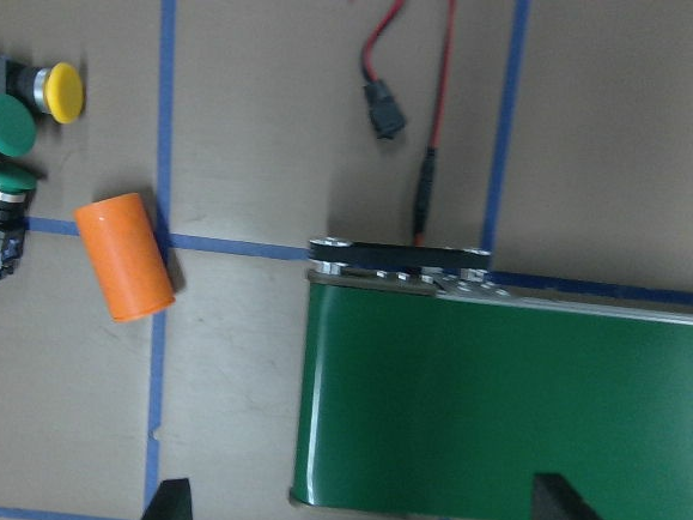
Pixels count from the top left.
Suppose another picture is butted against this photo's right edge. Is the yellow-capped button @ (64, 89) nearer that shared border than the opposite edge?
No.
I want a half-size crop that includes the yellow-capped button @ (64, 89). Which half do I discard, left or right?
Right.
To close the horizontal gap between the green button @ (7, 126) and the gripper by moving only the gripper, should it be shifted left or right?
Left.
